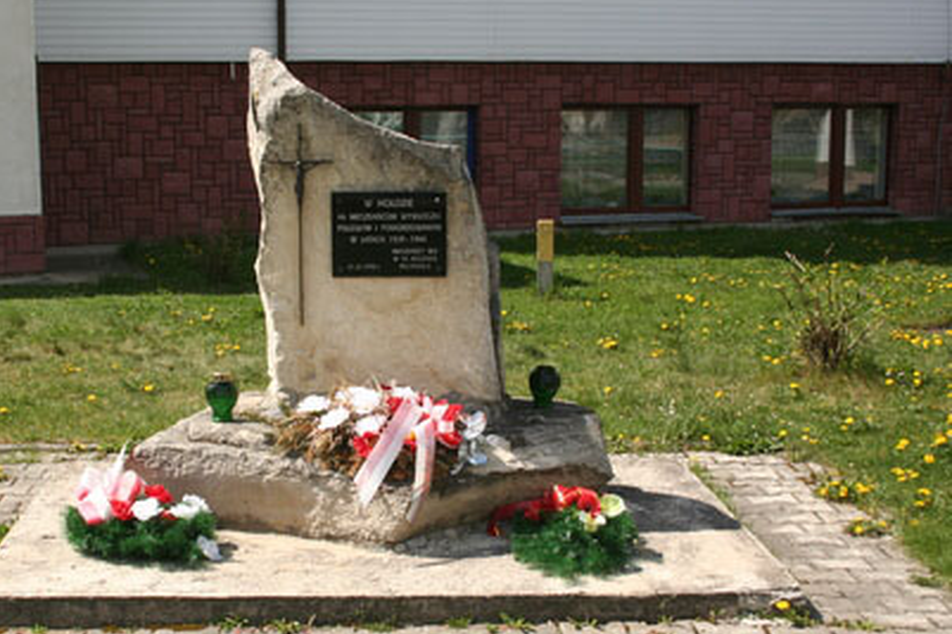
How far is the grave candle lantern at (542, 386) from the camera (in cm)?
659.8
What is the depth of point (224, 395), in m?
6.305
